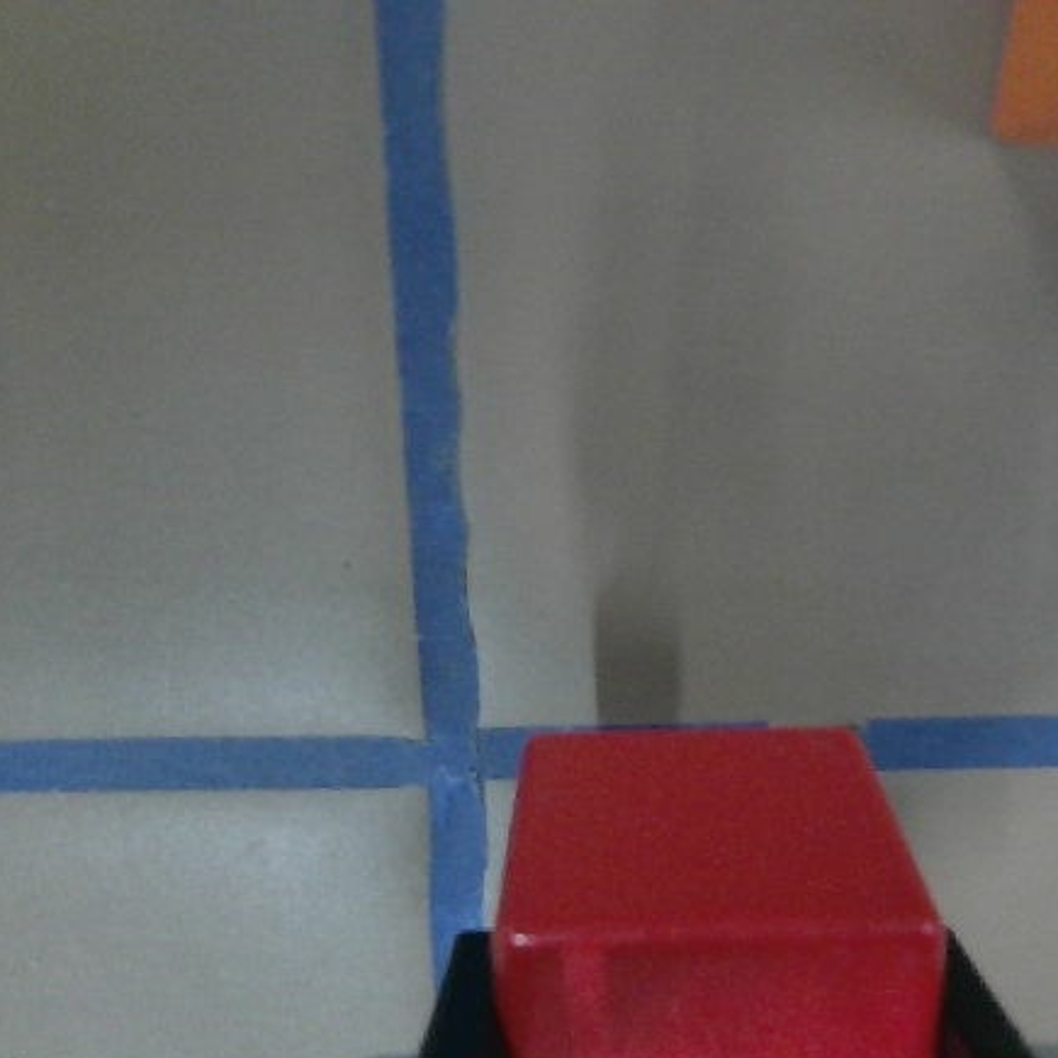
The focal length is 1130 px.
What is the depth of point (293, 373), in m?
0.175
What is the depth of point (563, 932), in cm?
12.4
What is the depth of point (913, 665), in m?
0.189
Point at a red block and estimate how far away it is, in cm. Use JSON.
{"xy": [718, 935], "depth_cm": 12.3}
